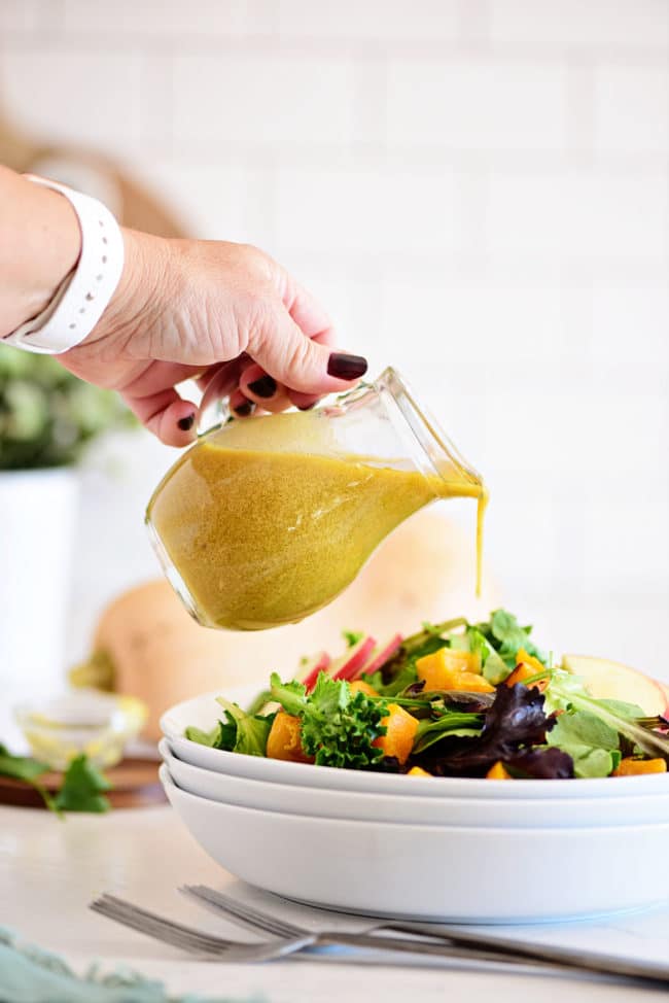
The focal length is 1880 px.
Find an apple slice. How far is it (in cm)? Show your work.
Position in the image: (618, 683)
Endpoints: (562, 659), (666, 703)
Span in pixels = sqrt((666 - 562)^2 + (703 - 659)^2) = 113 px
Actual span: about 4.6 cm
Distance from the camera = focal length * actual span / span in pixels = 1880 * 4.6 / 113 = 76.5 cm
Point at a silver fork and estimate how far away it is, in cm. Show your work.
Position in the image: (281, 943)
Endpoints: (90, 906), (534, 965)
Span in pixels = sqrt((534 - 90)^2 + (965 - 906)^2) = 448 px
Actual span: about 14.8 cm
Distance from the camera = focal length * actual span / span in pixels = 1880 * 14.8 / 448 = 62.1 cm
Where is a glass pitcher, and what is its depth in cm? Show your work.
Position in the image: (297, 502)
Endpoints: (165, 569), (439, 434)
Span in pixels = sqrt((439 - 165)^2 + (569 - 434)^2) = 305 px
Actual span: about 11.7 cm
Distance from the camera = focal length * actual span / span in pixels = 1880 * 11.7 / 305 = 72.1 cm
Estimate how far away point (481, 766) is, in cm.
65.1
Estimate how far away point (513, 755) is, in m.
0.648
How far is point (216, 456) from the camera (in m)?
0.726
